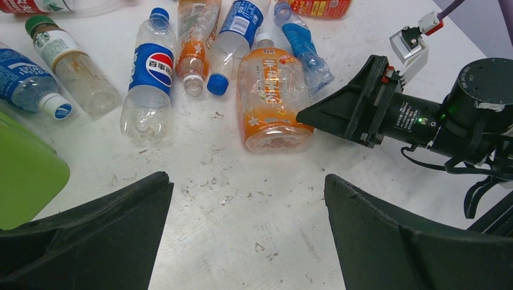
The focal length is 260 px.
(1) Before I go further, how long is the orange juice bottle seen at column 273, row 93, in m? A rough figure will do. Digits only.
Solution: 0.19
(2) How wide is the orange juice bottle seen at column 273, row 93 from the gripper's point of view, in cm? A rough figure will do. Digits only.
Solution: 10
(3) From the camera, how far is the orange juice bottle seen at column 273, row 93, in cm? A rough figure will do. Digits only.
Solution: 36
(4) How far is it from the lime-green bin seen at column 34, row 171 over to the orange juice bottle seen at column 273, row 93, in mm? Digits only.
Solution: 297
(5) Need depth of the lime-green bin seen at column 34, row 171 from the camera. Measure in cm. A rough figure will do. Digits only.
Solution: 29
